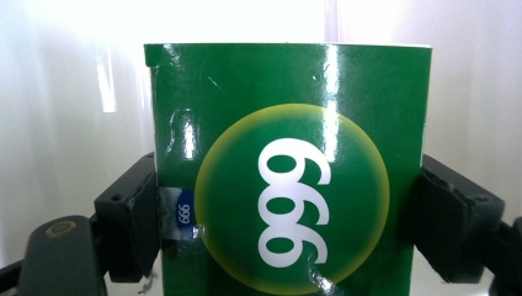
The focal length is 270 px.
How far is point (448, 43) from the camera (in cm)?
22.9
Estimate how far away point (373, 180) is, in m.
0.077
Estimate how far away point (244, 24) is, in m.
0.196
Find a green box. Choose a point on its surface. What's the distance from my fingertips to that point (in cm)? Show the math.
Where the fingertips would meet: pixel (281, 163), depth ≈ 11.2 cm
Green box: pixel (288, 120), depth ≈ 7.3 cm
Forward = object depth - fingertip depth = 7.3 - 11.2 = -3.9 cm
Right of the fingertips ≈ -0.1 cm
Down from the fingertips ≈ -1.4 cm
Total distance = sqrt(forward^2 + right^2 + down^2) = sqrt((-3.9)^2 + (-0.1)^2 + (-1.4)^2) = 4.1 cm
